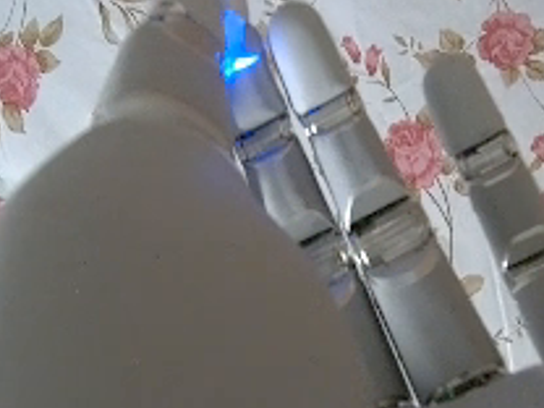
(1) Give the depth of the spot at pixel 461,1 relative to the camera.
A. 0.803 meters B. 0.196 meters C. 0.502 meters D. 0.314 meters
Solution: C. 0.502 meters
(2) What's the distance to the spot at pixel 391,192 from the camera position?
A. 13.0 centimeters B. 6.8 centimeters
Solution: A. 13.0 centimeters
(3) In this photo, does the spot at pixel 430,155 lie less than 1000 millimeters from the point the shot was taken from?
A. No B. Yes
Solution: B. Yes
